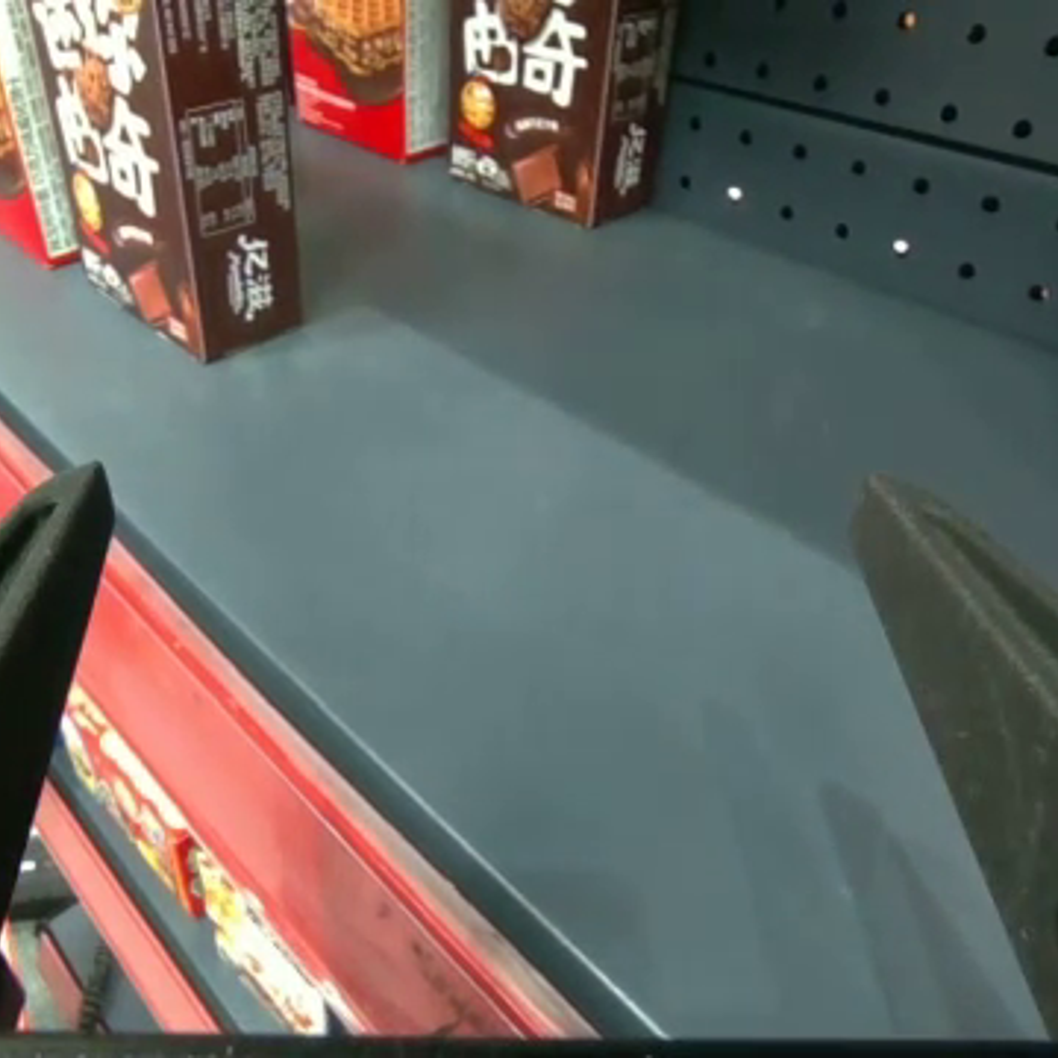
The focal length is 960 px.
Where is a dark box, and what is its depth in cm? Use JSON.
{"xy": [562, 60], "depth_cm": 46.6}
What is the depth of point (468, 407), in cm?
35.0
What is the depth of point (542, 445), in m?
0.332
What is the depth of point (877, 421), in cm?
33.7
